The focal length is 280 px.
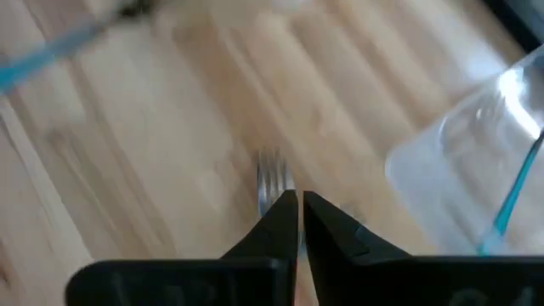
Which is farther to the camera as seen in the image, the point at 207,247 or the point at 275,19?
the point at 275,19

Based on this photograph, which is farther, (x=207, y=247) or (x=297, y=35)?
(x=297, y=35)

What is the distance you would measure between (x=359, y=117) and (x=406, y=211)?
0.279ft

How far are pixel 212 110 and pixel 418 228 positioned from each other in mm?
190

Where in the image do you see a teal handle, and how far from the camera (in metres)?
(510, 195), 0.231 metres

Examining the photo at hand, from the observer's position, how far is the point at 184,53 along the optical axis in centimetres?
23.1

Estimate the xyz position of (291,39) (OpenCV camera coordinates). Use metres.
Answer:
(0.013, -0.101, 0.242)

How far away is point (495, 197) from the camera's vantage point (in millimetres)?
230

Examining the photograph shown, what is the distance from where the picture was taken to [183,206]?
20.6cm

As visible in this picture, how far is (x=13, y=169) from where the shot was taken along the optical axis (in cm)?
20.1

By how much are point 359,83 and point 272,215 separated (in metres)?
0.192

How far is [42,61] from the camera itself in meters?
0.218

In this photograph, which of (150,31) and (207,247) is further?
(150,31)

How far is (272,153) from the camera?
0.220 metres

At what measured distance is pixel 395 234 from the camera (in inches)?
8.52

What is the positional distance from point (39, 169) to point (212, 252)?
0.466ft

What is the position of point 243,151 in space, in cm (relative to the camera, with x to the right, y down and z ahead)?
(-2.6, -0.2, 21.9)

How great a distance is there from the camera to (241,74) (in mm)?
232
